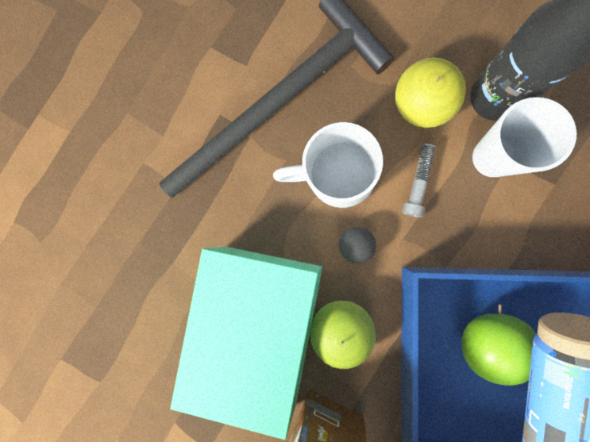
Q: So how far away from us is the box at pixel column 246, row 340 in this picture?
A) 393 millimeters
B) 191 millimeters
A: A) 393 millimeters
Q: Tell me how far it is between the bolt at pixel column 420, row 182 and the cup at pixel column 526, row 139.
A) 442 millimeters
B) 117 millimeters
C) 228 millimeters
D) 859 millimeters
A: B) 117 millimeters
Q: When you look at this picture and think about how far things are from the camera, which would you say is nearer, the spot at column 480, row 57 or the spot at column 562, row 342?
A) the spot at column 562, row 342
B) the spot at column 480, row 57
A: A) the spot at column 562, row 342
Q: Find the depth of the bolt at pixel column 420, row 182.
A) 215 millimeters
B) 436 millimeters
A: B) 436 millimeters
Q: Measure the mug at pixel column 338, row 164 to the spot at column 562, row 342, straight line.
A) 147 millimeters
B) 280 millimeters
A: B) 280 millimeters
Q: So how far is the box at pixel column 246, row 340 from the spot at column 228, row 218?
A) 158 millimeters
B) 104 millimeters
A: A) 158 millimeters
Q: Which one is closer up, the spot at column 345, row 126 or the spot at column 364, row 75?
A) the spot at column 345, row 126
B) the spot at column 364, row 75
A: A) the spot at column 345, row 126
